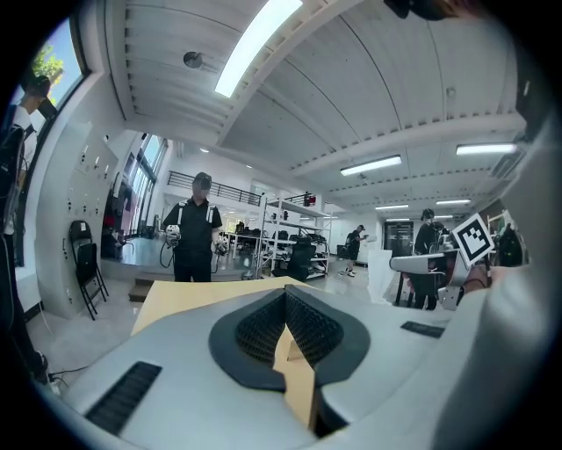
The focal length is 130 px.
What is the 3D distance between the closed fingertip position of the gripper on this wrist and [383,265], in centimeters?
22.0

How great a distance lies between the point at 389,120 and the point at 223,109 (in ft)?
7.838

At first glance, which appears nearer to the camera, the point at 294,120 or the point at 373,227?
the point at 294,120

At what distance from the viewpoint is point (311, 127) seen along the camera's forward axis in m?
1.765

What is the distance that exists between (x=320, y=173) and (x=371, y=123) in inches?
71.31

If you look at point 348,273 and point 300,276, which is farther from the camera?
point 348,273

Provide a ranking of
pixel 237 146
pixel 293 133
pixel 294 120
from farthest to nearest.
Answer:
pixel 237 146 → pixel 293 133 → pixel 294 120

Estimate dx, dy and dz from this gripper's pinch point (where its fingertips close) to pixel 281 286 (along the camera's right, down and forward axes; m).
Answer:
(-0.014, 0.396, 0.795)

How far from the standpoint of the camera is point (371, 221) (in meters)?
5.023

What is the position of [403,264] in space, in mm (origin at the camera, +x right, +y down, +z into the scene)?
(216, 72, 183)

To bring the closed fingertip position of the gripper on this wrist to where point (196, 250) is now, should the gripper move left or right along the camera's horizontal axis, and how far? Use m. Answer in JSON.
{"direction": "left", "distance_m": 0.812}

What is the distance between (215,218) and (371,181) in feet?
12.574

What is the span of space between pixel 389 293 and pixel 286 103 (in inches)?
156.32

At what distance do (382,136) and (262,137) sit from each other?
2023 millimetres

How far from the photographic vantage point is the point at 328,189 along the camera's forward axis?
4144 millimetres

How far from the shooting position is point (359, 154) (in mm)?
1943

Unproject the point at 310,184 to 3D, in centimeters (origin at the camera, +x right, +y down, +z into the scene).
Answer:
(83.1, -117.8, 378.5)

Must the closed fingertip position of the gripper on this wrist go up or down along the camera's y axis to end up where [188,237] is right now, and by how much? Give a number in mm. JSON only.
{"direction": "down", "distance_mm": 74}

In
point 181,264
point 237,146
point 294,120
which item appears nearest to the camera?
point 181,264

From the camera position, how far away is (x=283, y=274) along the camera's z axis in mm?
2080

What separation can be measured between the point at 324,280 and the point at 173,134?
4.460 m

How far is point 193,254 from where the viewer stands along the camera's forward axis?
3.588 feet

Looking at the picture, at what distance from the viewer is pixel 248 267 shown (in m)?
2.817

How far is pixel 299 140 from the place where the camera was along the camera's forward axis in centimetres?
211.7

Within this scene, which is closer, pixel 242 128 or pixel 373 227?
pixel 242 128

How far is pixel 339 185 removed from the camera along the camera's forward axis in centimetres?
376.4

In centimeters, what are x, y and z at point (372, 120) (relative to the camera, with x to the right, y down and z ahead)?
(128.2, -146.4, 138.1)
